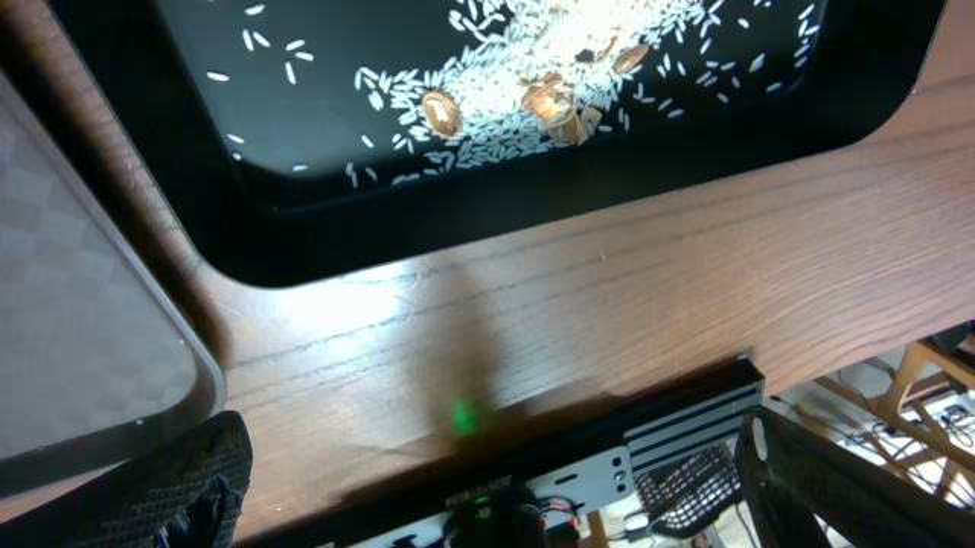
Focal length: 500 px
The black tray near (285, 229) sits 140 mm from the gripper's fingertips.
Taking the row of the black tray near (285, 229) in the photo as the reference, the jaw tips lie below it.
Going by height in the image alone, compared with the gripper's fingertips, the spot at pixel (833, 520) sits lower.
